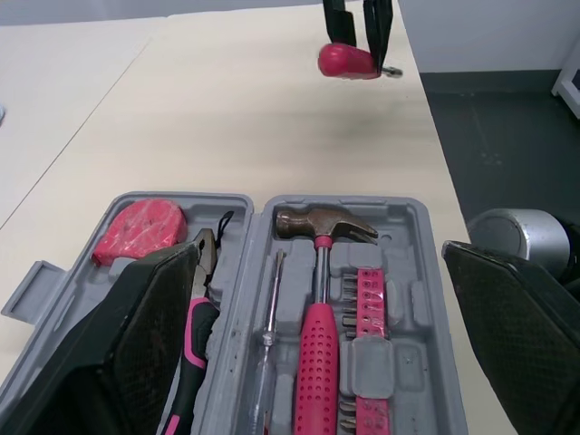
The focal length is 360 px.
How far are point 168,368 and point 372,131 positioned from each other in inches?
12.33

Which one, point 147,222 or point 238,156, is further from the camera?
point 238,156

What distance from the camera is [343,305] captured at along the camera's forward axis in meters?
0.23

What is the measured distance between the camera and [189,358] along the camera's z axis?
0.661 feet

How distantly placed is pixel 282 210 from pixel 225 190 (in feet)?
0.22

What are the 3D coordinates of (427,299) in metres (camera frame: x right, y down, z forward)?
(0.081, 0.049, 0.215)

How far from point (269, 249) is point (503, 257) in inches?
7.22

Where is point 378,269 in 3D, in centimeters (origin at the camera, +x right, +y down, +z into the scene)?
(5.5, 3.3, 22.9)

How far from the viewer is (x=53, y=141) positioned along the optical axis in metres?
0.39

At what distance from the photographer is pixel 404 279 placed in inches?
9.05

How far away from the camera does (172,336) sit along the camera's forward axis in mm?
79

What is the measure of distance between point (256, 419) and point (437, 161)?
0.818 feet

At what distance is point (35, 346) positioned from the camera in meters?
0.21

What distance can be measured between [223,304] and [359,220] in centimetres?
10.9

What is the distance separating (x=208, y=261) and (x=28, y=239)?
16.4 cm

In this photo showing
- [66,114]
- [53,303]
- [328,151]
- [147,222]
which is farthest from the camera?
[66,114]

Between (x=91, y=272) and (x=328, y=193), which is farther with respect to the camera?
(x=328, y=193)

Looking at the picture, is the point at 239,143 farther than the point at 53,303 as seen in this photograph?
Yes

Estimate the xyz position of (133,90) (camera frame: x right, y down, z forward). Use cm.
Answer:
(-19.8, -16.0, 44.5)

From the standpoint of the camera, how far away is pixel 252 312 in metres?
0.21

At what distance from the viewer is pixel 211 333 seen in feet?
0.69

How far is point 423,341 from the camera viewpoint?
0.20m

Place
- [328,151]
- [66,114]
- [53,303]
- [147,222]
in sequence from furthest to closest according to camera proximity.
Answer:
1. [66,114]
2. [328,151]
3. [147,222]
4. [53,303]
